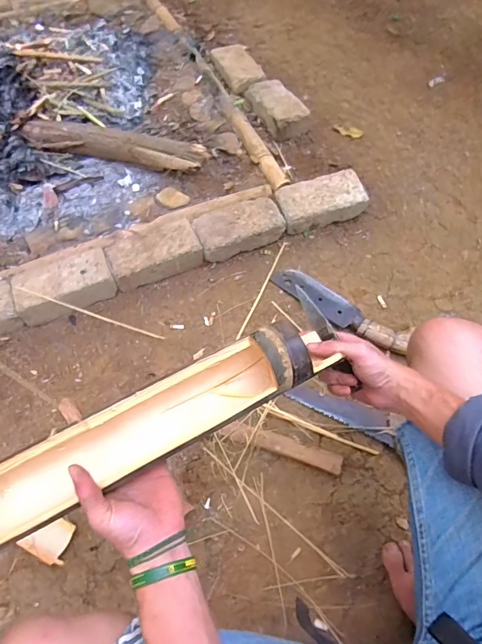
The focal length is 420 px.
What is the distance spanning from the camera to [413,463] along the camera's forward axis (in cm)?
50.6

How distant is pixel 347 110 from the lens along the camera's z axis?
1.296 meters

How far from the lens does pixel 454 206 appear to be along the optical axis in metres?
1.079

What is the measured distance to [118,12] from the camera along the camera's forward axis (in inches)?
60.10

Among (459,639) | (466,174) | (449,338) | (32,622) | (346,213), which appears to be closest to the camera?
(459,639)

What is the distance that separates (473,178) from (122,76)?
42.58 inches

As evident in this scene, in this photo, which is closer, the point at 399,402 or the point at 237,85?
the point at 399,402

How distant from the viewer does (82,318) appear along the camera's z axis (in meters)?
0.952

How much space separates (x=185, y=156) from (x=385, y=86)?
77.1 cm

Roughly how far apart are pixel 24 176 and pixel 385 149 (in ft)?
3.253

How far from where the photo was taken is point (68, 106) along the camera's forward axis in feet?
3.800

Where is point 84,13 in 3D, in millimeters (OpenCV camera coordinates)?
(-563, -1110, 1514)

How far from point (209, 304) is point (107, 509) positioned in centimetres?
60.1

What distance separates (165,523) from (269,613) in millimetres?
356

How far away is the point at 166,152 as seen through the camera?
1.078 metres

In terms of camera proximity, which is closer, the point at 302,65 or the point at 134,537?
the point at 134,537

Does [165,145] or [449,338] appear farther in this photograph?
[165,145]

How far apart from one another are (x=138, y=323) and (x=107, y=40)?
1.125 m

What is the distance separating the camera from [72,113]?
1153 mm

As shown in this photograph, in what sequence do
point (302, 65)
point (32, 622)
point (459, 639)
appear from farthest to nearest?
point (302, 65), point (32, 622), point (459, 639)

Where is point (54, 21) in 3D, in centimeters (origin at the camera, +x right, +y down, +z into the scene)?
(-66.2, -106.7, 149.6)

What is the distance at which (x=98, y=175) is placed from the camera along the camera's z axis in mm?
1106

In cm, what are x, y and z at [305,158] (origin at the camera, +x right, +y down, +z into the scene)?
(17.8, -45.4, 116.8)
